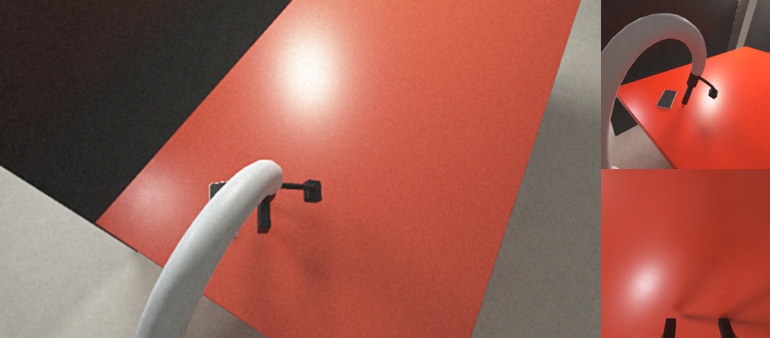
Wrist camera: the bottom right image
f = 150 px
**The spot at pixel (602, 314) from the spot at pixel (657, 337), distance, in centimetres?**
6.7

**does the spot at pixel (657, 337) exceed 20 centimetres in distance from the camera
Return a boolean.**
False

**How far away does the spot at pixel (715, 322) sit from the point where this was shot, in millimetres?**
142

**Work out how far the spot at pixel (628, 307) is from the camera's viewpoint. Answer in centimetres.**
14.9

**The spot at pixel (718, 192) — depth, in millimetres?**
85

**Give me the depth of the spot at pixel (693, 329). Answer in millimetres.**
152

